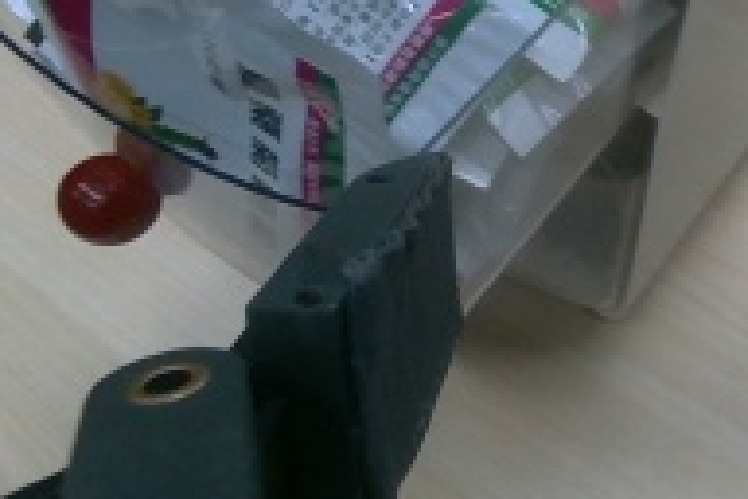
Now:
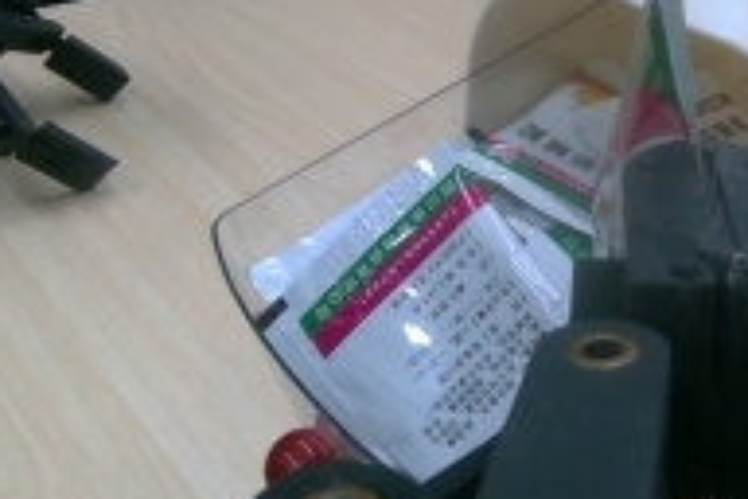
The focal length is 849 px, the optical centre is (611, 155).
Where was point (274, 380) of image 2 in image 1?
hidden
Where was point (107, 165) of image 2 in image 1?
out of view
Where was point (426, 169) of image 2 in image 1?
out of view
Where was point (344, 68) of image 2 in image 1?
out of view
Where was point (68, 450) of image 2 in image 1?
out of view
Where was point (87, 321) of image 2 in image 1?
out of view
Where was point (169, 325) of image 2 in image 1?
out of view
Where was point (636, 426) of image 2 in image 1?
on the gripper
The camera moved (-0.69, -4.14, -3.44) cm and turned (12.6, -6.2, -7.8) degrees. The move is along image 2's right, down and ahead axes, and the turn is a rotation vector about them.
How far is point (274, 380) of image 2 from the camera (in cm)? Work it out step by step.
Same point in image 1: hidden, so can't triangulate
Estimated depth ≈ 35.5 cm
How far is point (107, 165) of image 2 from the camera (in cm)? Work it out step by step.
Same point in image 1: out of view, so can't triangulate
Estimated depth ≈ 42.9 cm
